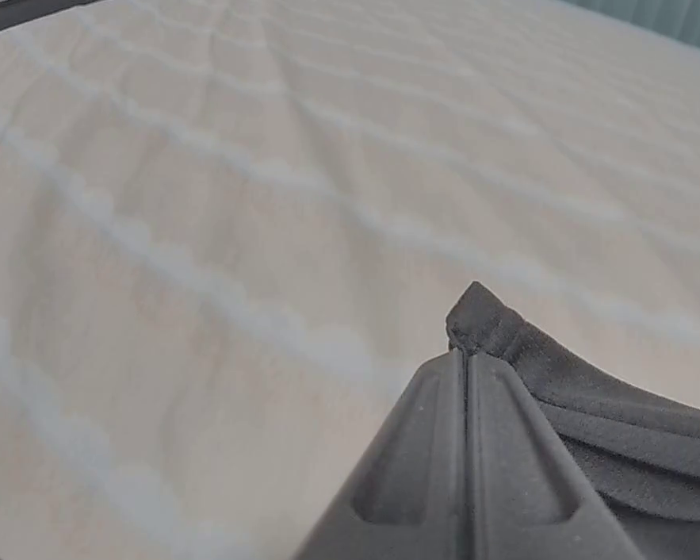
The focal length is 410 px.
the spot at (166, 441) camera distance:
0.135 m
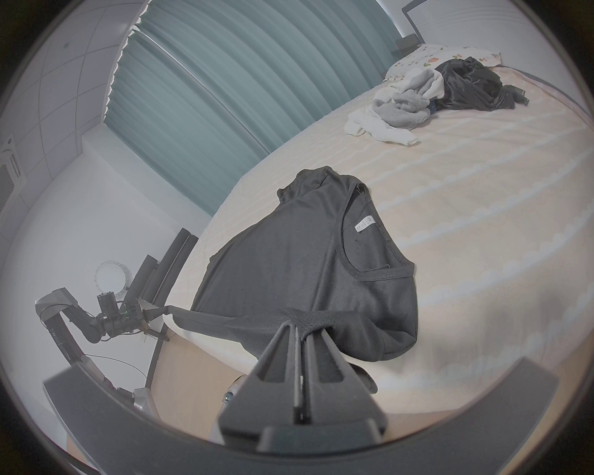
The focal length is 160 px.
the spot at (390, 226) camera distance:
0.209 m
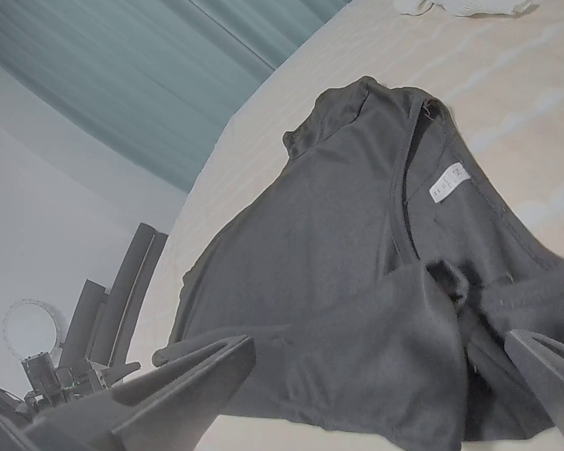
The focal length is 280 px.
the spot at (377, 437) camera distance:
0.135 m
